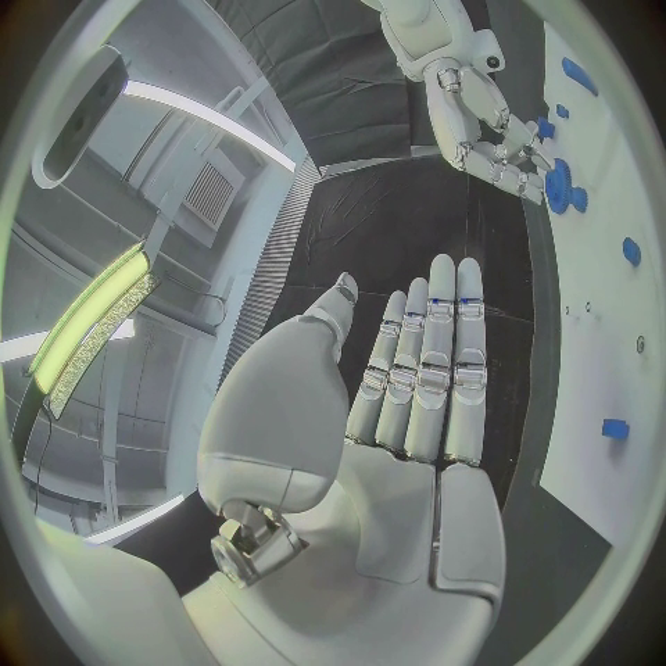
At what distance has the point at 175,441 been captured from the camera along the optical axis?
1453mm

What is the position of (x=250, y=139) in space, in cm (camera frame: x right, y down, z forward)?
(-70.0, -127.7, 112.6)

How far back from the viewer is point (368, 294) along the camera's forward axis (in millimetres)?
810

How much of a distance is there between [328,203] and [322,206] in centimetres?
4.2

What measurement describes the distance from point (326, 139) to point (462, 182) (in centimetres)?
88.7

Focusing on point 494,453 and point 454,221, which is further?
point 454,221

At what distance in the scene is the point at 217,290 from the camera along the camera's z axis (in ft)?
6.302

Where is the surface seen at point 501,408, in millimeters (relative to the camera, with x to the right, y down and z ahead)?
(538, 193, 453)

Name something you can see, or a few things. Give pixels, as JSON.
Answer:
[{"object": "gear", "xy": [558, 185]}]

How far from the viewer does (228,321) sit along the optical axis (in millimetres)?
1640

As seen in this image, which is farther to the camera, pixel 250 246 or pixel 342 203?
pixel 250 246

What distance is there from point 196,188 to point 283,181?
108.1cm

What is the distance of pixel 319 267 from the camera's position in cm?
101.4

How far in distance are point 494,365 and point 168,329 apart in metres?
2.568

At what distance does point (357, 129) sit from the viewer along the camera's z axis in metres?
0.892

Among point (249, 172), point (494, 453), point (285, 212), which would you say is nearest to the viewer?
point (494, 453)

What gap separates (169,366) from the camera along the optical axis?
61.56 inches

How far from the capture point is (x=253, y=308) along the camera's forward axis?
4.608 feet
